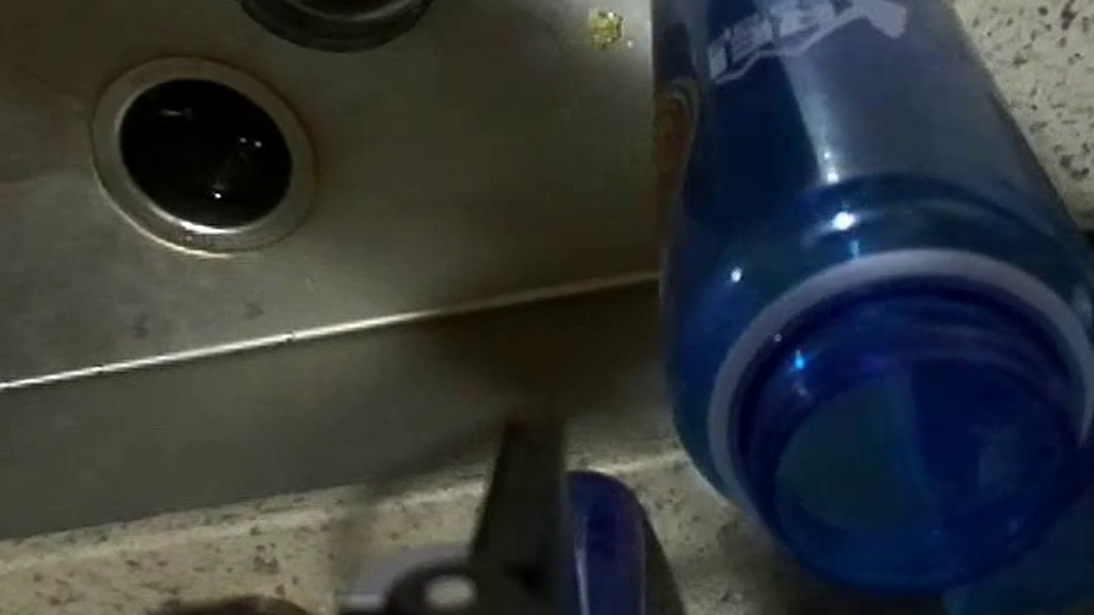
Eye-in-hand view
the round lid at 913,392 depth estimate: 9.1 inches
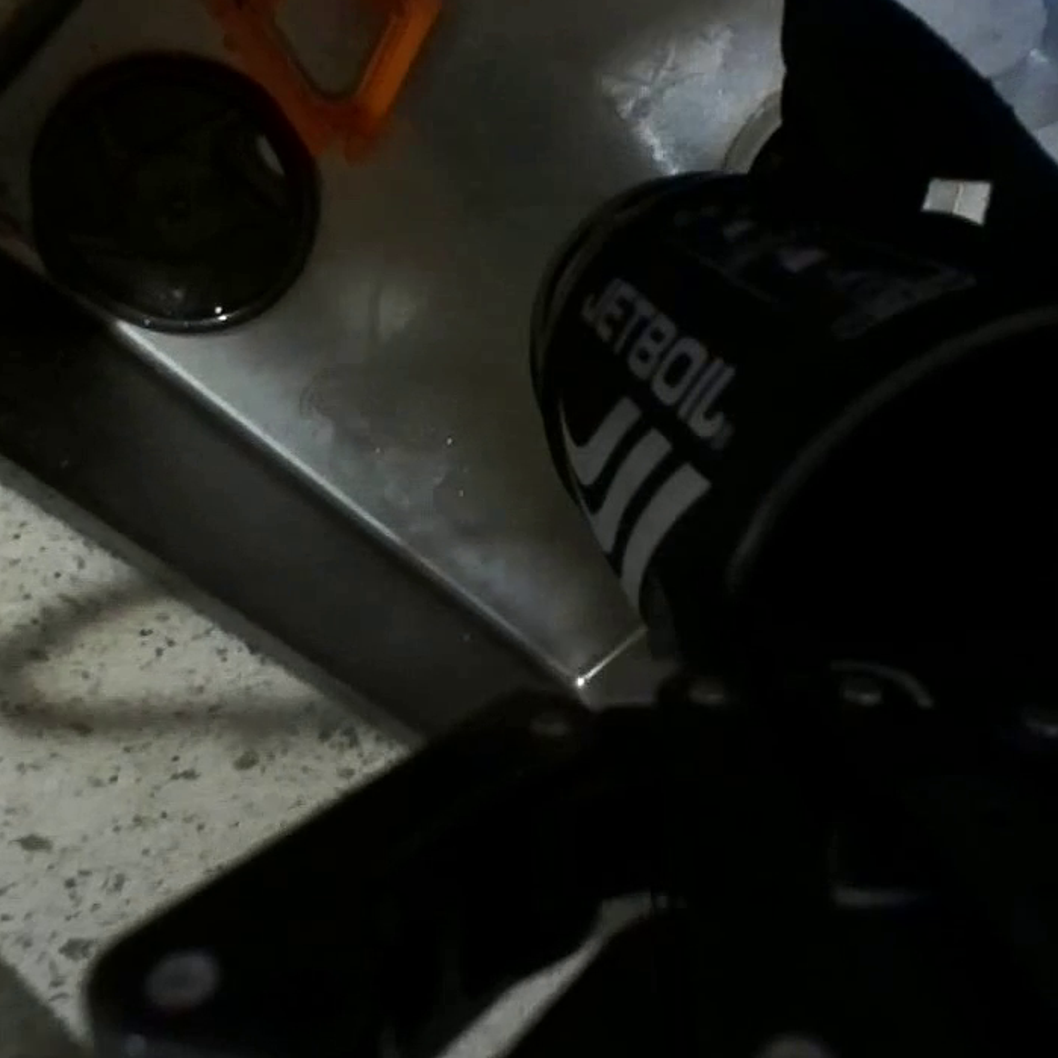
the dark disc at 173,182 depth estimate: 17.3 inches
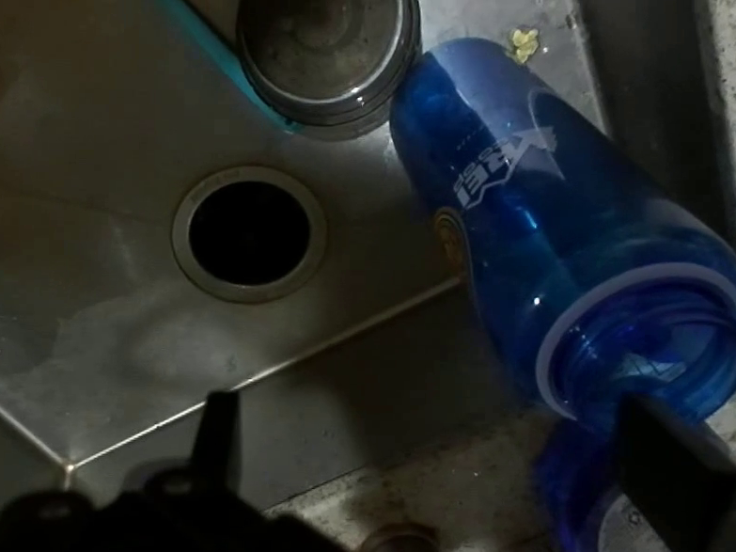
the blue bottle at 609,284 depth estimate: 9.2 inches
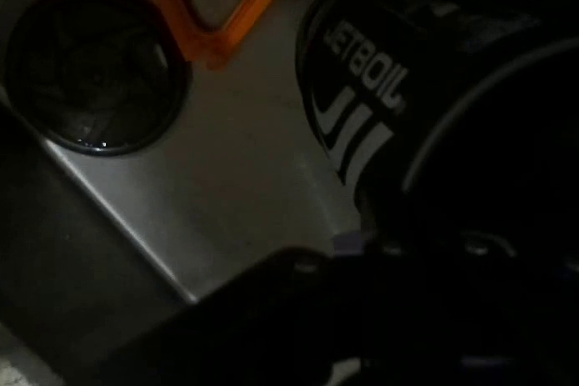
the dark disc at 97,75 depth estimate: 15.1 inches
